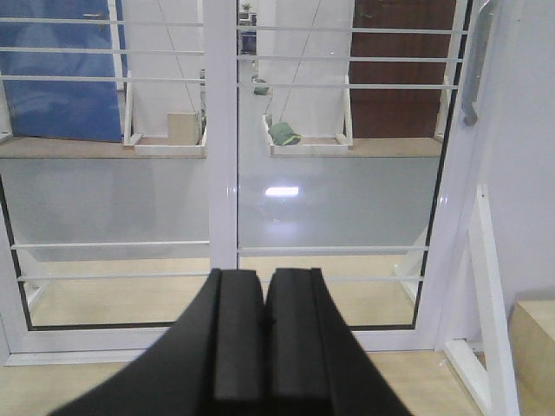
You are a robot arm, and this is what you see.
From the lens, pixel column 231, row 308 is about 0.097 m away.
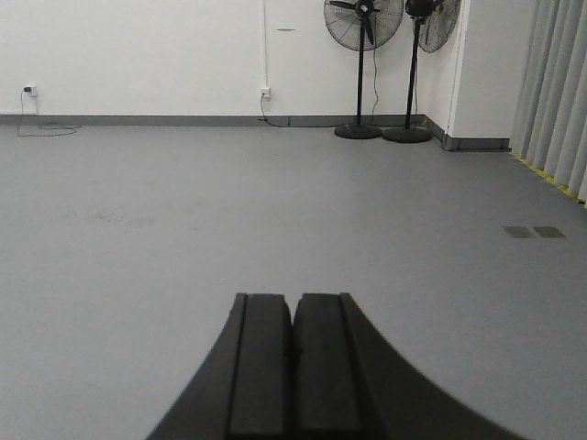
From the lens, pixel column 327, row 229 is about 2.162 m away.
